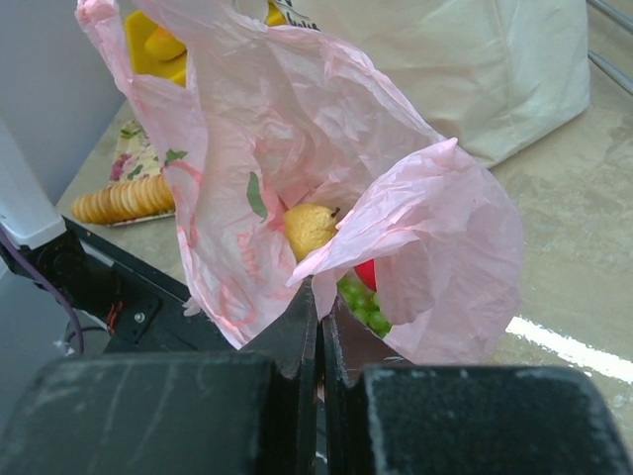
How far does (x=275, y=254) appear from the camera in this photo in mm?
376

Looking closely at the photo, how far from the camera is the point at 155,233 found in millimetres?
606

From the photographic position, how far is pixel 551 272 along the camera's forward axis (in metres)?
0.40

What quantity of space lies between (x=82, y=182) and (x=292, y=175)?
0.51m

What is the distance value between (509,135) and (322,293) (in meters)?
0.37

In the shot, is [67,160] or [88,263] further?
[67,160]

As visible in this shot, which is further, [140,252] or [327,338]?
[140,252]

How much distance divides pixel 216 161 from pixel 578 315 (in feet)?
1.25

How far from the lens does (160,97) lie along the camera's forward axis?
11.79 inches

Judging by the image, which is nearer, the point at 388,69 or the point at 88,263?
the point at 388,69

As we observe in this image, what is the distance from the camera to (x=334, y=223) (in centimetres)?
42.9

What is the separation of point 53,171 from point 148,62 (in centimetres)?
27.1

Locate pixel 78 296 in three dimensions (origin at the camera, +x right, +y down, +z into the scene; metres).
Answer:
(-0.327, 0.070, 0.512)

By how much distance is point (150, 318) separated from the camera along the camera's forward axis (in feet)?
1.77

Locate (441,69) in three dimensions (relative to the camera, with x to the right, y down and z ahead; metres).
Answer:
(0.099, -0.146, 0.326)

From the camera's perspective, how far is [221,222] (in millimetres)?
360

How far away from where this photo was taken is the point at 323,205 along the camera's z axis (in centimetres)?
43.3

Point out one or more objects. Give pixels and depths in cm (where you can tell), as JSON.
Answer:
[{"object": "yellow fruit", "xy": [309, 228], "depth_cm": 42.6}, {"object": "pink plastic bag", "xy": [247, 129]}]
